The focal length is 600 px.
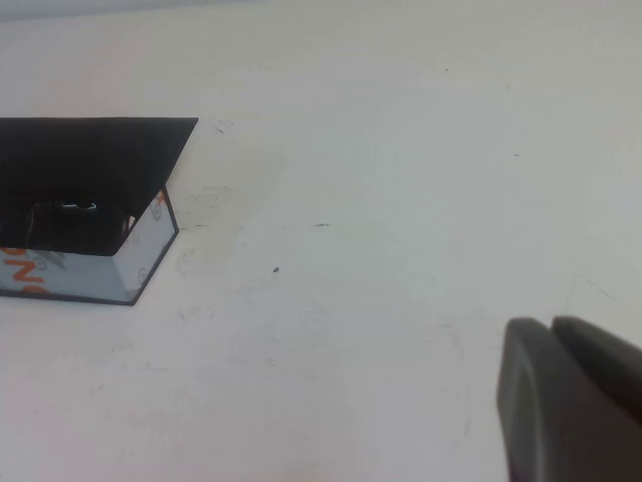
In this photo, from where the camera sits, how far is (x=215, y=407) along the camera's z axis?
0.281 meters

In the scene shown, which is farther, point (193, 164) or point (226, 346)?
point (193, 164)

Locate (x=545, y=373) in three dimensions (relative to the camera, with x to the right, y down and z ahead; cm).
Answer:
(3.4, 1.8, 8.8)

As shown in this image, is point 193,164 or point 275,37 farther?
point 275,37

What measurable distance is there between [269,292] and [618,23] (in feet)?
1.488

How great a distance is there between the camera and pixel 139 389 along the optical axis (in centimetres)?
29.4

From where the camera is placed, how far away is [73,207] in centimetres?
35.1

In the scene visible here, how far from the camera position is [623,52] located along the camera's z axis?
0.521 m

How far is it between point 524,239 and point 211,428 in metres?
0.203

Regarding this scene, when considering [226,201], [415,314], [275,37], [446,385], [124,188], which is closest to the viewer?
[446,385]

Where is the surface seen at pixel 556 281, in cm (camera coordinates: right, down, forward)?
(12.9, 1.8, 32.1)

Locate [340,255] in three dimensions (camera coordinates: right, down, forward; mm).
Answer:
(17, 5, 355)

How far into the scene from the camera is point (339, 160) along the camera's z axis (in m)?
0.435

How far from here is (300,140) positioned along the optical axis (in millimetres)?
462

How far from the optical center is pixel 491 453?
250 mm

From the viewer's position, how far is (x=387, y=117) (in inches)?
18.70

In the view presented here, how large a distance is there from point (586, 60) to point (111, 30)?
1.633 feet

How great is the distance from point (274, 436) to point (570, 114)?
33.2 cm

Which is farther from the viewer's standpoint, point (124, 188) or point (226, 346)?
point (124, 188)

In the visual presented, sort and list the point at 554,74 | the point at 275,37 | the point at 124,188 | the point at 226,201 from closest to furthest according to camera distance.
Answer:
the point at 124,188 → the point at 226,201 → the point at 554,74 → the point at 275,37

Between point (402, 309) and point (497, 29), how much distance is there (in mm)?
383

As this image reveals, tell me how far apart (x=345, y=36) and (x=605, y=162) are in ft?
1.005

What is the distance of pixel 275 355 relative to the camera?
0.987 feet
